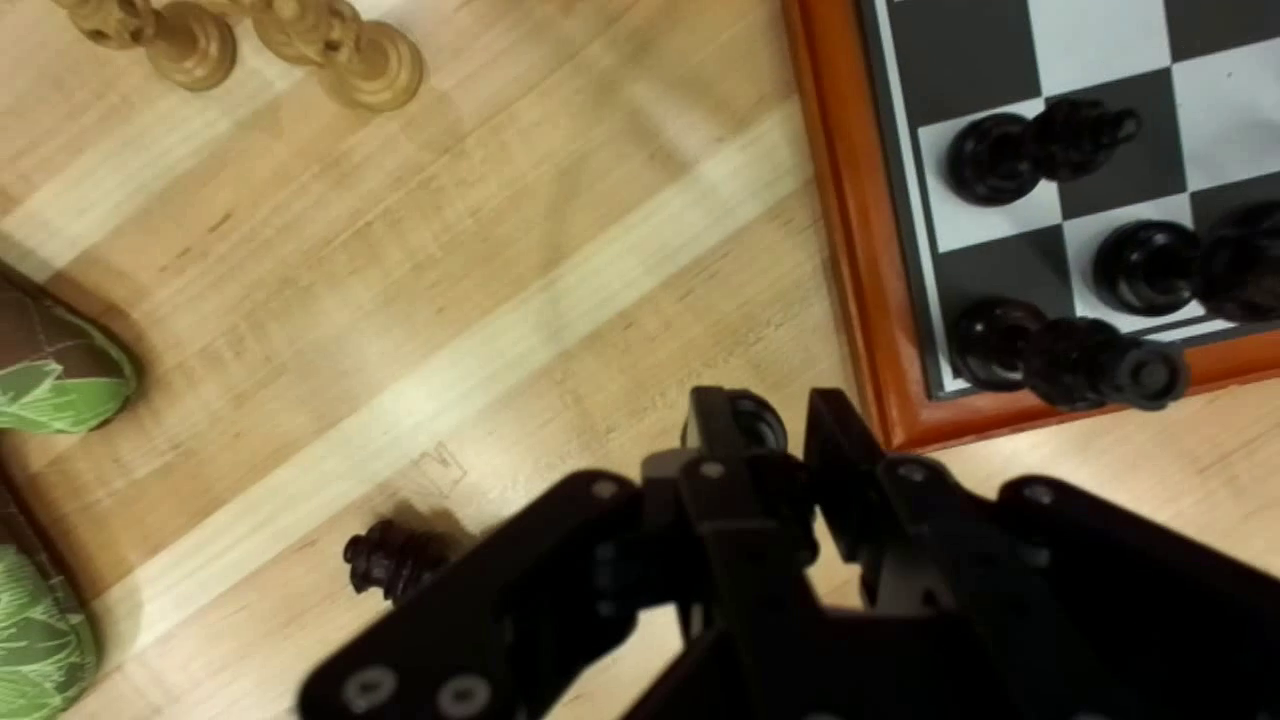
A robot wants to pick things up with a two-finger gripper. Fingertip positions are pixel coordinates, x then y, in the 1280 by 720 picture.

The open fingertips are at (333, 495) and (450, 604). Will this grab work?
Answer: Yes

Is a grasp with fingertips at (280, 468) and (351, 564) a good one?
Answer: No

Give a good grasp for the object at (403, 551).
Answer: [[357, 498], [430, 597]]

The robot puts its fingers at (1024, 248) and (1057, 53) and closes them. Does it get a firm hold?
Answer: Yes

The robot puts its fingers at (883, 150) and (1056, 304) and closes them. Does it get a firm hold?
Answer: No

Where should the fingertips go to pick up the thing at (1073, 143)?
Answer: [[1025, 76], [1064, 222]]

